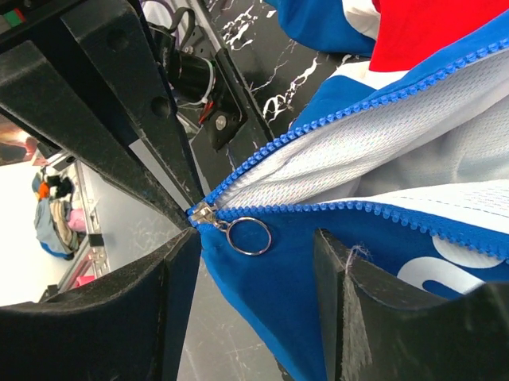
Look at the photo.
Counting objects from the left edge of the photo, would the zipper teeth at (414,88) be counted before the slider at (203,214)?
No
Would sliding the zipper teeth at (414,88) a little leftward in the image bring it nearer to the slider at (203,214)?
Yes
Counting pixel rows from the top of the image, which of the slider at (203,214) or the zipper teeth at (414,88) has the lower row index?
The zipper teeth
